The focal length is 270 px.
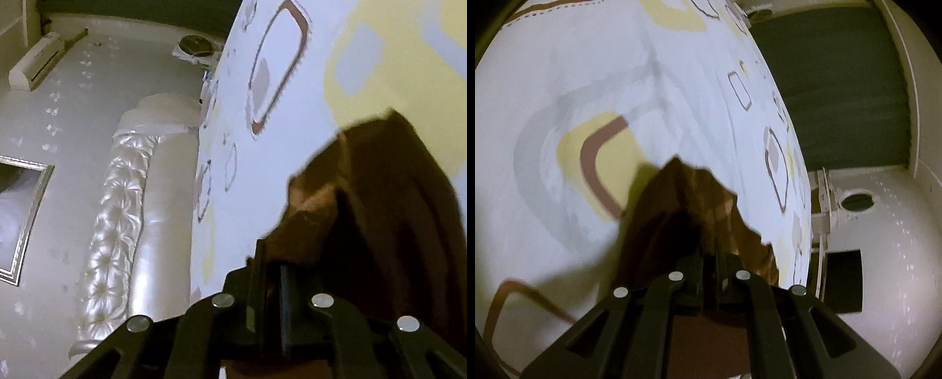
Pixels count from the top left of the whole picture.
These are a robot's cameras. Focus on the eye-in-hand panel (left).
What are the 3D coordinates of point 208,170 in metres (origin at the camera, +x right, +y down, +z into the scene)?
(-0.099, -0.074, 1.068)

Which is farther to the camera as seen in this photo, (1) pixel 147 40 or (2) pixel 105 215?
(1) pixel 147 40

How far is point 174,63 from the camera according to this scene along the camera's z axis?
219.1 cm

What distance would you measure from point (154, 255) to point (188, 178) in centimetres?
43.8

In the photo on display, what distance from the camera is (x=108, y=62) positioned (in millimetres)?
2133

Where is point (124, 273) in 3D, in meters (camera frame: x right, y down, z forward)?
(-0.494, 0.378, 1.129)

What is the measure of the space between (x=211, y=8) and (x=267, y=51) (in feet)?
6.721

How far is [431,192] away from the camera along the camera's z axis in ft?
0.419

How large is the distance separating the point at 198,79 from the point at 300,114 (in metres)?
1.998

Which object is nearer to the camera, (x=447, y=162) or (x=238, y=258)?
(x=447, y=162)

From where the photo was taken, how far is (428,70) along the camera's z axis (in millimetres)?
130

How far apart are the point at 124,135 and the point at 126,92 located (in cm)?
56.9

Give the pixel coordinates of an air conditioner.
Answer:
[39, 63]

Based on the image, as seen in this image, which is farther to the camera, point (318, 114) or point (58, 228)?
point (58, 228)

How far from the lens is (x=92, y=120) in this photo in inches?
69.94

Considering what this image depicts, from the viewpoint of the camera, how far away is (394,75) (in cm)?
16.3

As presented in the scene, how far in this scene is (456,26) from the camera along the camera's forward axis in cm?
10.1

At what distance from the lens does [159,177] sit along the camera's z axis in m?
1.408
